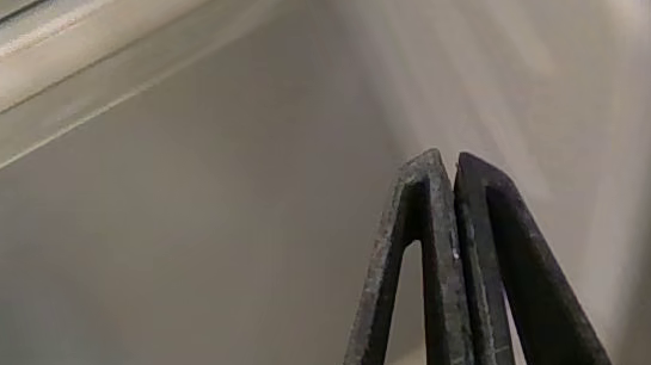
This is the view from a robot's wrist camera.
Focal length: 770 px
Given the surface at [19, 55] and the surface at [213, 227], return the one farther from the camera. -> The surface at [213, 227]
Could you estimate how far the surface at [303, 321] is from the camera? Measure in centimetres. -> 106.5 cm
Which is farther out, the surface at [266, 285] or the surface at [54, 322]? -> The surface at [266, 285]
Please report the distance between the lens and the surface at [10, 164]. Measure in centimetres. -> 65.8 cm
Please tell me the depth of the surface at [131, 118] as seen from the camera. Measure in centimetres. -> 69.6 cm
